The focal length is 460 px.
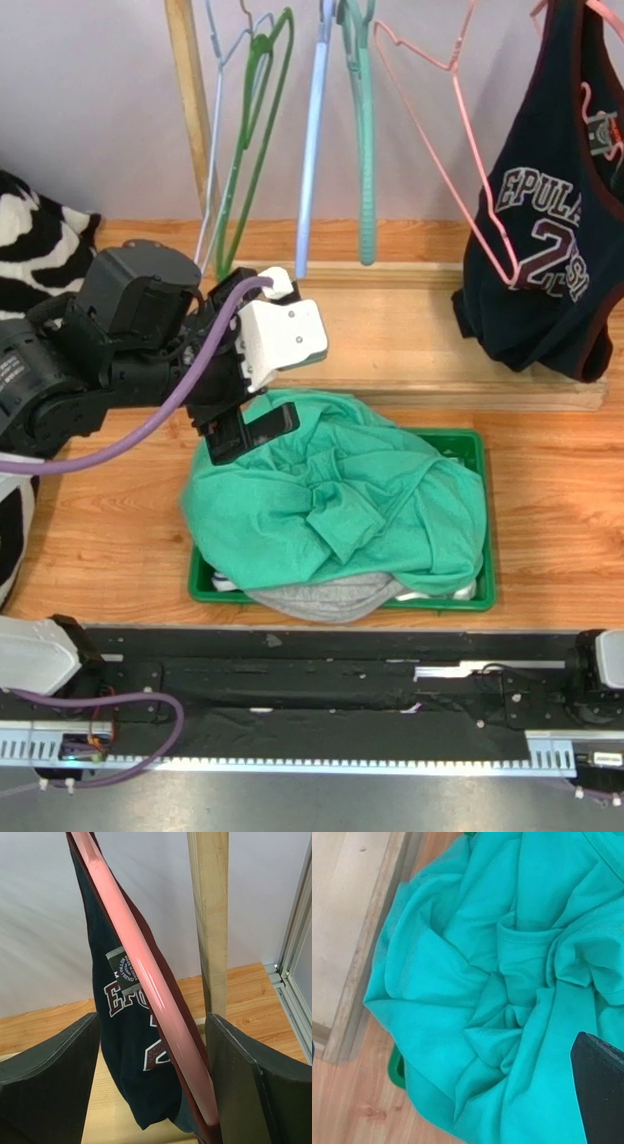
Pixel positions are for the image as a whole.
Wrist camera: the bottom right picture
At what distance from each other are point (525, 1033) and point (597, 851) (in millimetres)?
150

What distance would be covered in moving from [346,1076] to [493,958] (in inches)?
11.20

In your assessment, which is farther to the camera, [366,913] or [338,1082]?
[338,1082]

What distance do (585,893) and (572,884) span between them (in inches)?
0.63

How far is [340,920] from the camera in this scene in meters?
0.555

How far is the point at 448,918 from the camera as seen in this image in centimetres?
38.4

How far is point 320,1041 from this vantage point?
0.512 metres

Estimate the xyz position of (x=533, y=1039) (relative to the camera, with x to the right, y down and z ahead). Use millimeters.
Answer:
(43, 34, 312)

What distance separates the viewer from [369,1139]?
54.3 cm

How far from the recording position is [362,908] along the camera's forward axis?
1.799ft

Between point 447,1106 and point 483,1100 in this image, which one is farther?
point 447,1106

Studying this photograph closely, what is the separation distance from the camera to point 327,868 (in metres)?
0.563

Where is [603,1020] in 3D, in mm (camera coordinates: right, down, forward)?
(92, 22, 321)

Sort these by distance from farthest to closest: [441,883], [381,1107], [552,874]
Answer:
[381,1107] > [441,883] > [552,874]

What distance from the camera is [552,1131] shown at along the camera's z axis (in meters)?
0.305

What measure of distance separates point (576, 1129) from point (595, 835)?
0.694 feet

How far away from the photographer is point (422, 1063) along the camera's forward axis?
36.2 cm

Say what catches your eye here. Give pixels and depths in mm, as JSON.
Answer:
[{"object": "green shirt", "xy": [548, 960], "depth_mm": 340}]
